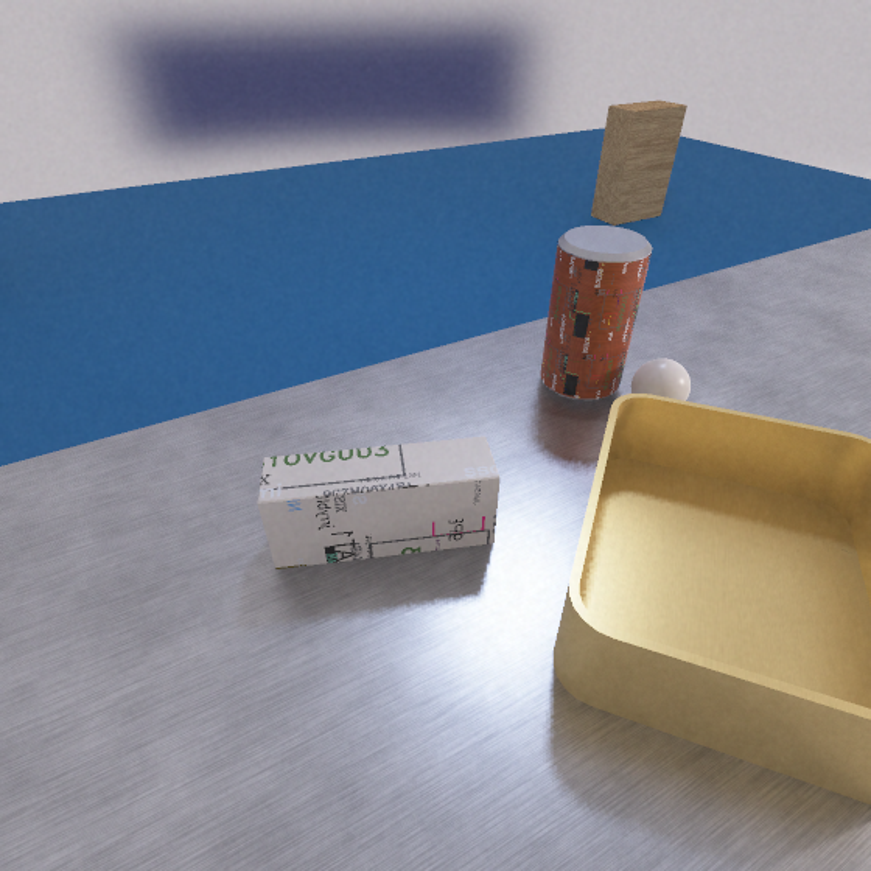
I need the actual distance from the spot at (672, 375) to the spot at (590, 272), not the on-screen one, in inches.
about 3.9 in
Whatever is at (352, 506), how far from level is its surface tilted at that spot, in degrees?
about 90 degrees
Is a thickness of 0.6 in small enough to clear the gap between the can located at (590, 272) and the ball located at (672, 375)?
no
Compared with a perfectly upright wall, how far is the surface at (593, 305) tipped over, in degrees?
about 0 degrees
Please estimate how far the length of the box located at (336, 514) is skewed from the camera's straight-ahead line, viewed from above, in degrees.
about 82 degrees
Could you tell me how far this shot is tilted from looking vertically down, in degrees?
about 52 degrees
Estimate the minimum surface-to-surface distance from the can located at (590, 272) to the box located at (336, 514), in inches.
about 5.4 in
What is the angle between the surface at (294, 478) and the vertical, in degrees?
about 90 degrees
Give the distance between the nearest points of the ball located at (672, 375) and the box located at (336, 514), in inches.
about 6.1 in
